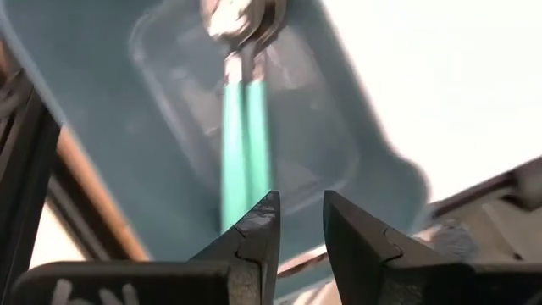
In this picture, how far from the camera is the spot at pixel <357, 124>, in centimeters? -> About 20.2 cm.
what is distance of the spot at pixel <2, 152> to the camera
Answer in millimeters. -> About 139 mm.
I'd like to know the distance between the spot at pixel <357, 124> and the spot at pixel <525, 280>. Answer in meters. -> About 0.174 m.
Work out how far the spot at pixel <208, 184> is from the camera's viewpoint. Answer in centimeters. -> About 21.3 cm.
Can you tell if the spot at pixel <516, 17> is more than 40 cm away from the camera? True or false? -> False.
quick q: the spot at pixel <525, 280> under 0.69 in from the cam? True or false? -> False.
